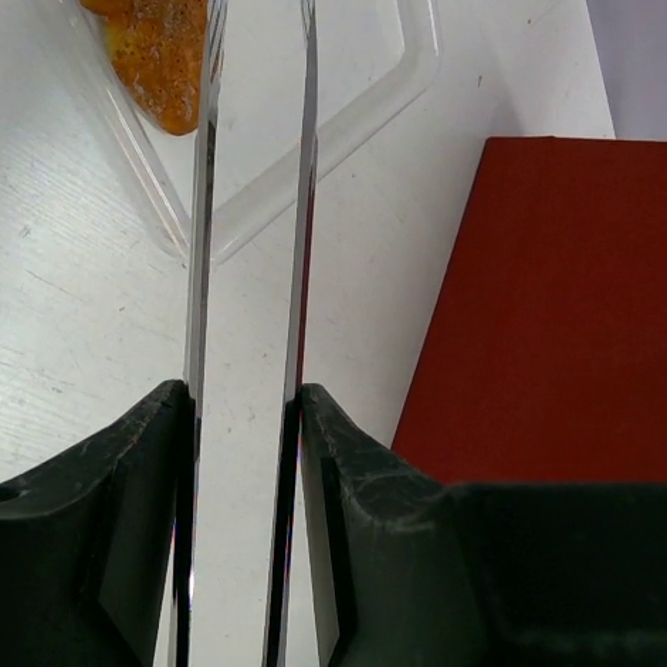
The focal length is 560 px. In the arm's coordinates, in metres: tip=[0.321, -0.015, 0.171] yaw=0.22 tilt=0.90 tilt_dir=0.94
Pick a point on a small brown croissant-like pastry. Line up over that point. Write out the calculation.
Small brown croissant-like pastry: pixel (153, 21)
Going straight down, the gripper lands at: (20, 285)
Gap right in the image ≈ 0.062 m
Gap up in the image ≈ 0.112 m
Image right, in the arm's axes = (cos(yaw), sin(yaw)) = (cos(0.22), sin(0.22)) = (0.976, 0.218)
Image up, in the arm's axes = (-sin(yaw), cos(yaw)) = (-0.218, 0.976)
Move = gap right × image right + gap up × image up = 0.062 × (0.976, 0.218) + 0.112 × (-0.218, 0.976) = (0.036, 0.123) m
Target = tip + move = (0.321, -0.015) + (0.036, 0.123) = (0.357, 0.108) m
Distance to move = √(0.036² + 0.123²) = 0.128 m
Lined up to begin with (within 0.02 m)? 0.128 ≥ 0.02, so no
